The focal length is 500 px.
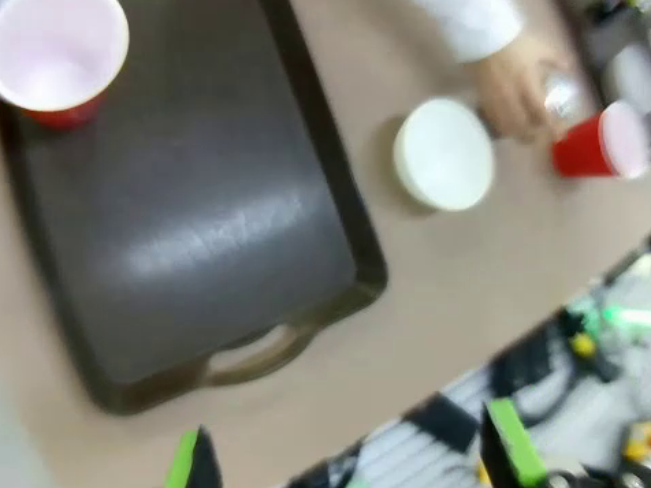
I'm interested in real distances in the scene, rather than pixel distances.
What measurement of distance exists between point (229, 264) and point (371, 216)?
0.484 feet

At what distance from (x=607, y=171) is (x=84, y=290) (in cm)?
55.9

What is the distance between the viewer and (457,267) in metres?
0.52

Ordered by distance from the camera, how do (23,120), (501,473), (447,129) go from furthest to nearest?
1. (447,129)
2. (23,120)
3. (501,473)

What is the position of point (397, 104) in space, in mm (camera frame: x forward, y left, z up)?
(493, -74, 143)

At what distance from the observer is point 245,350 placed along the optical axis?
16.84 inches

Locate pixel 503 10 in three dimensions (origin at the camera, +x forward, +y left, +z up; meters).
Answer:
(0.415, -0.170, 0.221)

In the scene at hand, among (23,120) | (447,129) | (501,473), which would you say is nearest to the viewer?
(501,473)

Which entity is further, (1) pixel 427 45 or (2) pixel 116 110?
(1) pixel 427 45

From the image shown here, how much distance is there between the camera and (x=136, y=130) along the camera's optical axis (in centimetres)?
39.0

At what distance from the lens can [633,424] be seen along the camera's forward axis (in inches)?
37.30

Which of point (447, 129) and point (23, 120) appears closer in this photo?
point (23, 120)

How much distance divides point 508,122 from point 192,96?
12.11 inches

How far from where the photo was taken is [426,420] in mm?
685

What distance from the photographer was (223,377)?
1.326 feet

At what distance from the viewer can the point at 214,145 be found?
421 mm

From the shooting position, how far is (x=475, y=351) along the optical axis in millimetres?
531

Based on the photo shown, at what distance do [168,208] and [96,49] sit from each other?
0.502 ft

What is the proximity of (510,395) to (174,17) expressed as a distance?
2.355 ft

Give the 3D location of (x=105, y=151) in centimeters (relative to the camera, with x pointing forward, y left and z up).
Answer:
(37.8, 18.1, 7.7)

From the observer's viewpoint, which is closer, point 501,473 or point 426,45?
point 501,473

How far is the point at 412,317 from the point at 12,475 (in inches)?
16.17

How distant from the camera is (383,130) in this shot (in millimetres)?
487
